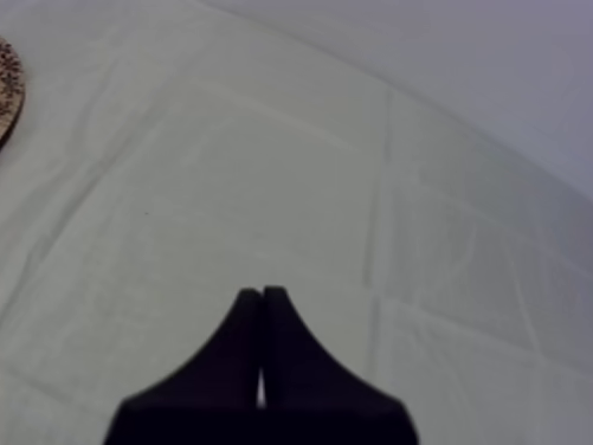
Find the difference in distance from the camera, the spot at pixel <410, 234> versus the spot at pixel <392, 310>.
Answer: 68 mm
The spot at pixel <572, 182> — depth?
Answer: 626 mm
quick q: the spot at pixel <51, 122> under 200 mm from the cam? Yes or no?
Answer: no
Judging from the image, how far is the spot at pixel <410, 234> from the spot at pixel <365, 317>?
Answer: 112 mm
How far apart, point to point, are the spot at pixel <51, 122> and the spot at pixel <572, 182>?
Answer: 705 mm
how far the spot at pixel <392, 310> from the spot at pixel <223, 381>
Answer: 294 mm
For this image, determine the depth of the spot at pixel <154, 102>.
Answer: 426 mm
